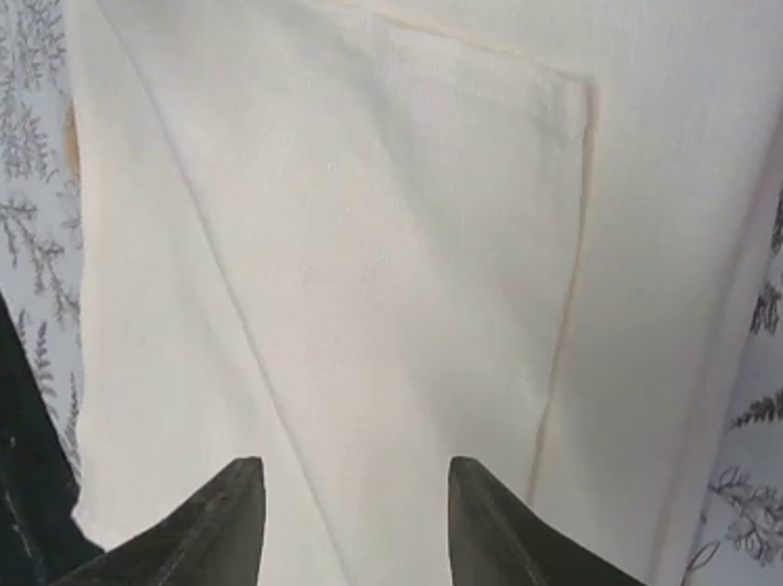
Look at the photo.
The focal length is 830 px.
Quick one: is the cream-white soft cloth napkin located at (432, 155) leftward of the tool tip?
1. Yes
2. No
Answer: 2. No
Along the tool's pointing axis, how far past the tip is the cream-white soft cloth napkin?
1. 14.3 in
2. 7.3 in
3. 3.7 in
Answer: 3. 3.7 in
